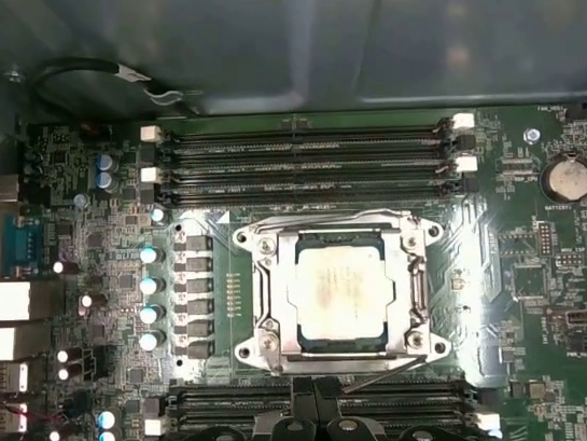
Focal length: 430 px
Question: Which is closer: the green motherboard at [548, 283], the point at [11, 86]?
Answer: The point at [11, 86]

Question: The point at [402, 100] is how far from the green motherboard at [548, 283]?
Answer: 114 mm

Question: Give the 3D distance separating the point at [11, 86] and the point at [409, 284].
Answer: 192 mm

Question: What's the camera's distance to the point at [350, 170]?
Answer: 212 mm

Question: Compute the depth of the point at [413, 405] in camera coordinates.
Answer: 198 mm

